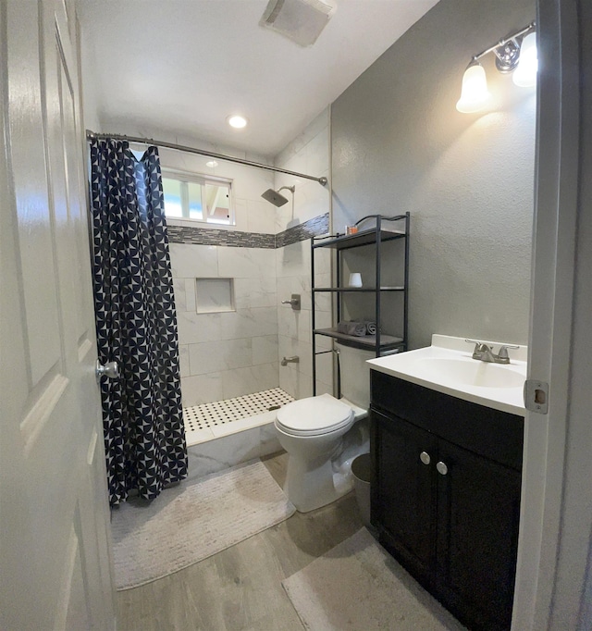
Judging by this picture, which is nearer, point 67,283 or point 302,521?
point 67,283

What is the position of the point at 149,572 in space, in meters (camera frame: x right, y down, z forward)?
(-0.64, 1.11, 1.18)

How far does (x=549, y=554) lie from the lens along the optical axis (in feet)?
1.63

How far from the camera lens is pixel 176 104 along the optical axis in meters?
1.87

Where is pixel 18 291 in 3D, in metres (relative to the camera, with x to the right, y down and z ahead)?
(-0.31, -0.03, 0.30)

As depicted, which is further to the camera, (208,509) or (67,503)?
(208,509)

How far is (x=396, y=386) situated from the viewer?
1094 mm

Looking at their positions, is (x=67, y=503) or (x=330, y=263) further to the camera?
(x=330, y=263)

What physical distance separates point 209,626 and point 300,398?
1.59 metres

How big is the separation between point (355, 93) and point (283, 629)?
267 cm

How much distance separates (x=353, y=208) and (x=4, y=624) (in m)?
1.95

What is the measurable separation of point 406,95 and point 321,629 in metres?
2.38

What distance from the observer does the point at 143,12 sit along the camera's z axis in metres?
1.26

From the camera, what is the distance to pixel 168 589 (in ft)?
3.67

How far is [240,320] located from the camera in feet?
8.61

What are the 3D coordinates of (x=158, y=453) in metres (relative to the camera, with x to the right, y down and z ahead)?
(-0.82, 0.82, 1.62)

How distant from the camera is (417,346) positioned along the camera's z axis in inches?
58.2

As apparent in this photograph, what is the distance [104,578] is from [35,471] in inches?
27.6

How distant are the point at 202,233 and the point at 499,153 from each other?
2.08 metres

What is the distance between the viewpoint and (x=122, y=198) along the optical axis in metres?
1.54

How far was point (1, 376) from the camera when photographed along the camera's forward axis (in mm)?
252

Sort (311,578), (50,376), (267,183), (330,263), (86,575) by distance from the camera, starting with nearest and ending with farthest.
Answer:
(50,376), (86,575), (311,578), (330,263), (267,183)

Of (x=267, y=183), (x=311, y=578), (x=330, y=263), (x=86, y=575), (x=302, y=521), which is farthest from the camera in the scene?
(x=267, y=183)
